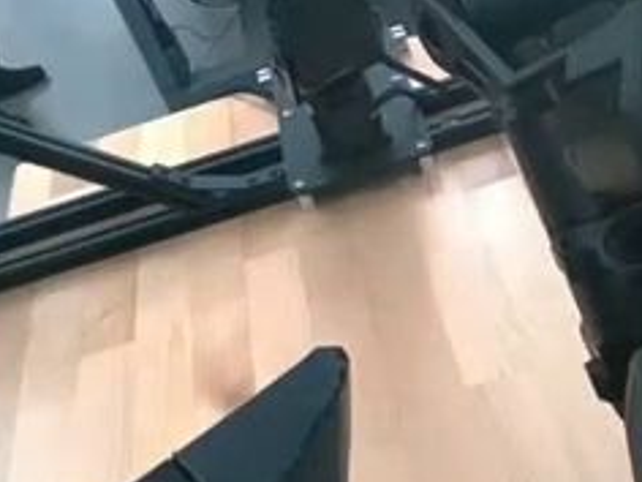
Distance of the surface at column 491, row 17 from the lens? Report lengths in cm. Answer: 33.3 cm.
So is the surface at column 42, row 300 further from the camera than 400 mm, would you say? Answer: Yes.
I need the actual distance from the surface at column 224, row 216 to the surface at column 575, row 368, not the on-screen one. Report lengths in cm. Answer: 34.5 cm.
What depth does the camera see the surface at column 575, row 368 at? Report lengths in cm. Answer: 56.3 cm.
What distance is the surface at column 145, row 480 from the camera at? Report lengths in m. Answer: 0.074 m.
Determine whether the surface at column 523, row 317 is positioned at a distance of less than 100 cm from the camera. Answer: Yes.
